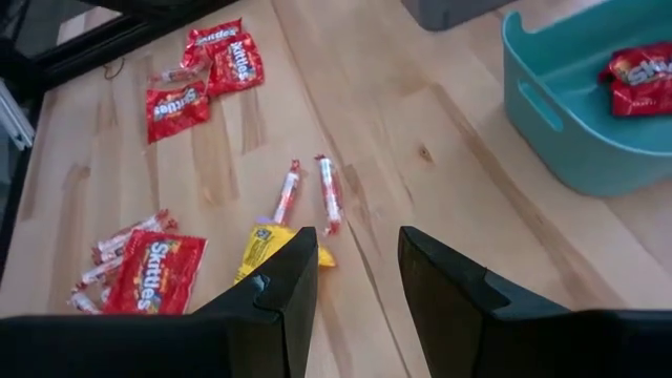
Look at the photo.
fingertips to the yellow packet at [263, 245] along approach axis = 14.0 centimeters
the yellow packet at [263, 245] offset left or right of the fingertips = left: 6.8 centimeters
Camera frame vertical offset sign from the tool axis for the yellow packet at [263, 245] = down
